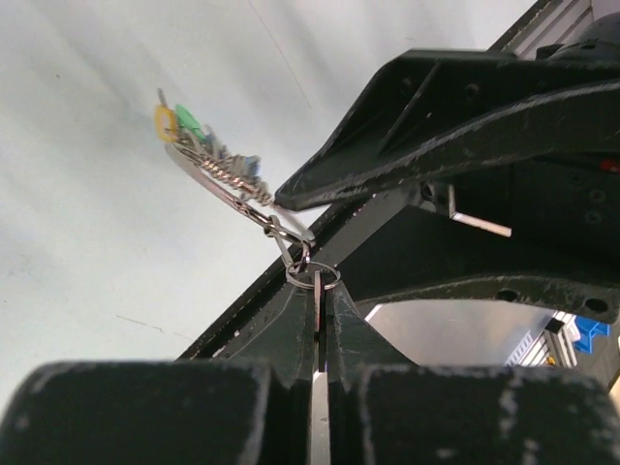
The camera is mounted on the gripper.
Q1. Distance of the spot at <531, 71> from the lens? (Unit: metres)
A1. about 0.130 m

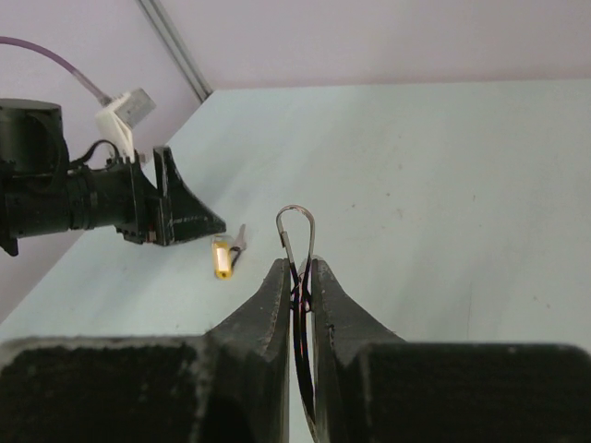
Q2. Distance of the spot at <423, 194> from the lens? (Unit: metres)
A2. about 0.495 m

